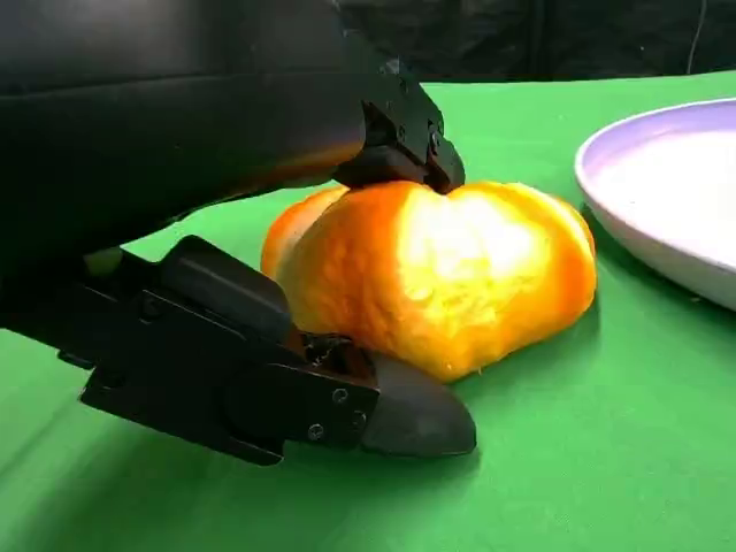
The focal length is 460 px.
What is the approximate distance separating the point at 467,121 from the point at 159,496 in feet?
1.12

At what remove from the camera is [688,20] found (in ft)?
2.21

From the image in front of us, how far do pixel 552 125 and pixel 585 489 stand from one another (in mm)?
295

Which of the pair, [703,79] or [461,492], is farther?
[703,79]

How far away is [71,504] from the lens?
10.5 cm

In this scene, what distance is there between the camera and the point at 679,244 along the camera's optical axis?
12.9 centimetres

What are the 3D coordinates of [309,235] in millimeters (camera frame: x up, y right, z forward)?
(11, -17, 118)

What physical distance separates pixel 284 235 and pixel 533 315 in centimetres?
7.7

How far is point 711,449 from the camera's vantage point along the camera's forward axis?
9.9 cm

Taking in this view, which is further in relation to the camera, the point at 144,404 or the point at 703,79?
the point at 703,79

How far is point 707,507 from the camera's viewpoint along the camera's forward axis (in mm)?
88

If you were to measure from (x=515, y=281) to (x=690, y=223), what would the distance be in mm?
117

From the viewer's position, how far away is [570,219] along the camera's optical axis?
12.5 centimetres

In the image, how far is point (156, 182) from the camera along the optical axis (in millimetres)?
60

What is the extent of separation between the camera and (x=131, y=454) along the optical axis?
0.12 metres

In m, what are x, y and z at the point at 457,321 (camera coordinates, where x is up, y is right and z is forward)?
(-0.010, 0.019, 0.106)

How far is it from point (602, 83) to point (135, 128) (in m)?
0.49

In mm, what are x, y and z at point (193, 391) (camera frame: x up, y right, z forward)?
(-20, -31, 78)

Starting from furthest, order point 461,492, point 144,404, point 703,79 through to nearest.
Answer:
point 703,79
point 461,492
point 144,404

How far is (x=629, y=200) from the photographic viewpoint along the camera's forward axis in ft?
0.65

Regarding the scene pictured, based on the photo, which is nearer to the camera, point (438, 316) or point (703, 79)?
point (438, 316)

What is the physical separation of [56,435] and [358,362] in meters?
0.09

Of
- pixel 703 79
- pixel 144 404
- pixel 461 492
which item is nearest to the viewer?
pixel 144 404
